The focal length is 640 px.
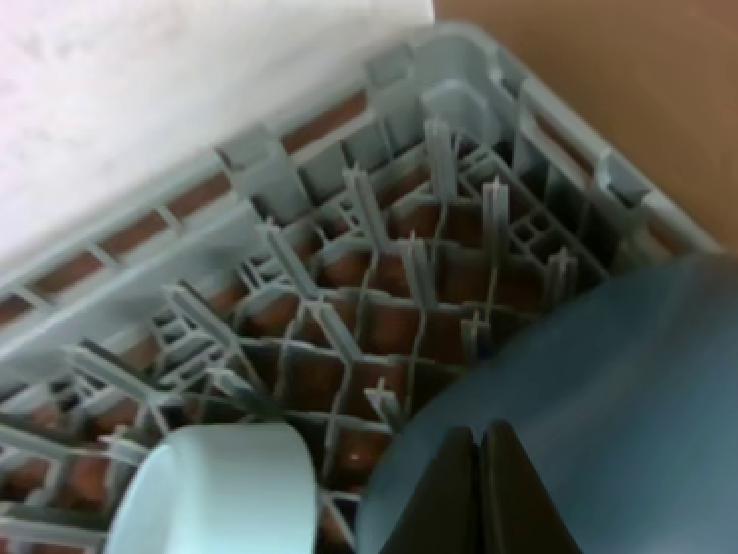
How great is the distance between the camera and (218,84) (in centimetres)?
43.8

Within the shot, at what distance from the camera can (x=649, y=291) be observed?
205mm

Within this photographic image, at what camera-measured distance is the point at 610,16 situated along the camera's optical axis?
0.31 metres

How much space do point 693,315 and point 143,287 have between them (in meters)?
0.30

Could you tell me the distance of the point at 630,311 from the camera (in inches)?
7.97

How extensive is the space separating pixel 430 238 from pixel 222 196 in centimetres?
12.6

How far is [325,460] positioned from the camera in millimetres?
358

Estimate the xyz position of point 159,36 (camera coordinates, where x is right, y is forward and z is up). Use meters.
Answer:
(-0.122, 0.391, 0.142)

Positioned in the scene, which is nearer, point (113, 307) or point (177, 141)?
point (113, 307)

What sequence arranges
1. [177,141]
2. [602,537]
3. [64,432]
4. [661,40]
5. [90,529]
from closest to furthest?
[602,537] → [661,40] → [90,529] → [64,432] → [177,141]

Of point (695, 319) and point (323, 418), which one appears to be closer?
point (695, 319)

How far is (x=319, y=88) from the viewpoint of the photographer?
14.55 inches

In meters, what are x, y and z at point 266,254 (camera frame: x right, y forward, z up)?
(-0.063, 0.419, 0.015)

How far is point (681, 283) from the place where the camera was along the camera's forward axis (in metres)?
0.20

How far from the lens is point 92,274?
37.3cm

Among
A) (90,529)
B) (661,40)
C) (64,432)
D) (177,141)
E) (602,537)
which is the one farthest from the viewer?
(177,141)

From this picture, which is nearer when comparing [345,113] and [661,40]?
[661,40]

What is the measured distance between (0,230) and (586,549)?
404 mm

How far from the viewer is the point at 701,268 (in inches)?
7.92

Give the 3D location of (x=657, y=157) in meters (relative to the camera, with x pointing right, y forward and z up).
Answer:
(0.162, 0.338, 0.067)

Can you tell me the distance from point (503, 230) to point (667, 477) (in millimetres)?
230

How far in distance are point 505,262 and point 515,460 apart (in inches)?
12.28

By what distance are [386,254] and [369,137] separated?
7.5 centimetres
